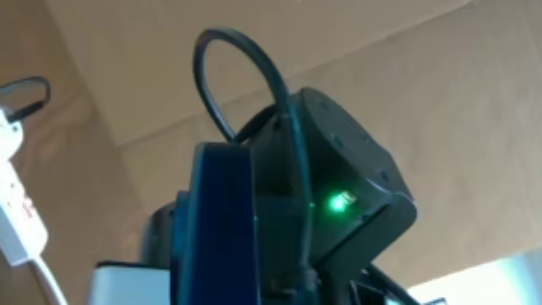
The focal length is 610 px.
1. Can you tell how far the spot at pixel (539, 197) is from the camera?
98.1 centimeters
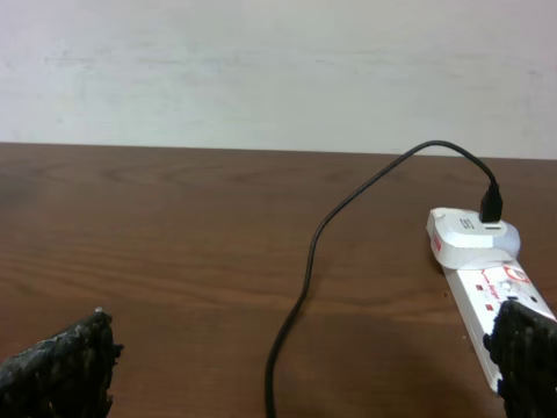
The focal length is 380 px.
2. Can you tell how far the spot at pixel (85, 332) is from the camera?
8.5 centimeters
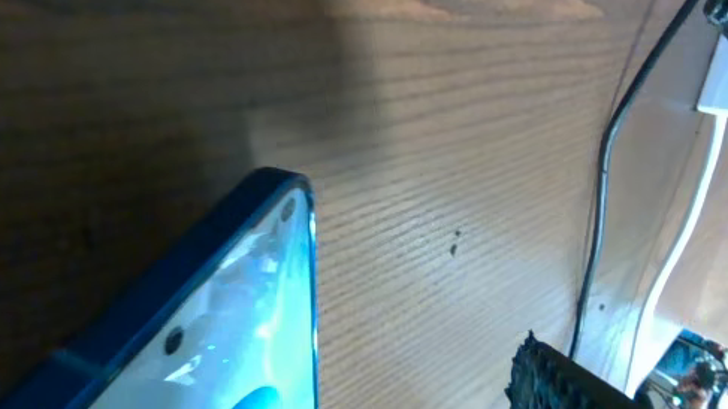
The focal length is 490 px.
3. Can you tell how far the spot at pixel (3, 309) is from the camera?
7.3 centimeters
